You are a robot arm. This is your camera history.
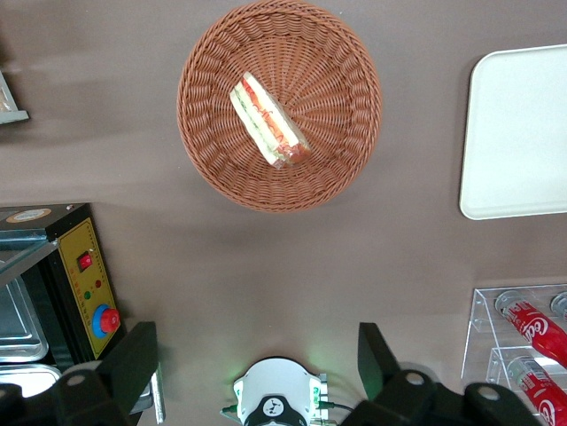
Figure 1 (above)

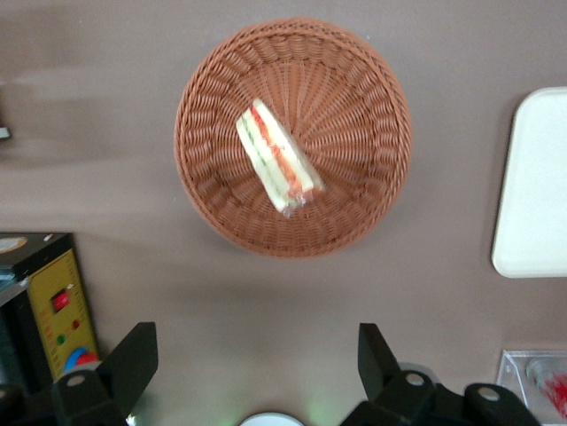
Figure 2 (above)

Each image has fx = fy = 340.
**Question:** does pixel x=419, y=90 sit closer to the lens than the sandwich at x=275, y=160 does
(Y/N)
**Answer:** N

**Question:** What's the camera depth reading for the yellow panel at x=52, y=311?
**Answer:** 48.5 centimeters

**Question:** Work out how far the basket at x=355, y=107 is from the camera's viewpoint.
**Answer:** 44.3 centimeters

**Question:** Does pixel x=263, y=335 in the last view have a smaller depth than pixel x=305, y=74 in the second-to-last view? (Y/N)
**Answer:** N

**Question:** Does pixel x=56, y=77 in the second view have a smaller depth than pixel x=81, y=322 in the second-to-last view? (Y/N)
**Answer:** Y

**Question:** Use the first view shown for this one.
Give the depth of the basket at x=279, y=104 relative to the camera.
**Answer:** 48.8 centimeters

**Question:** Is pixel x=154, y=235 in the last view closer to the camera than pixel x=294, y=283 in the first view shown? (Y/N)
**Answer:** Y

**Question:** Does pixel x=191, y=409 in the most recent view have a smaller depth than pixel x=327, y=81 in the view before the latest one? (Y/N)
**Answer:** N

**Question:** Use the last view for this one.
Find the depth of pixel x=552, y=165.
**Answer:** 46.8 centimeters

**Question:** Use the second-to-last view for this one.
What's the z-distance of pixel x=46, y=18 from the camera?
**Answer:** 50.0 centimeters

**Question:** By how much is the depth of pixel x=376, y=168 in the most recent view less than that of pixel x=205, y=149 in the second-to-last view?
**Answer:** 7.3 centimeters

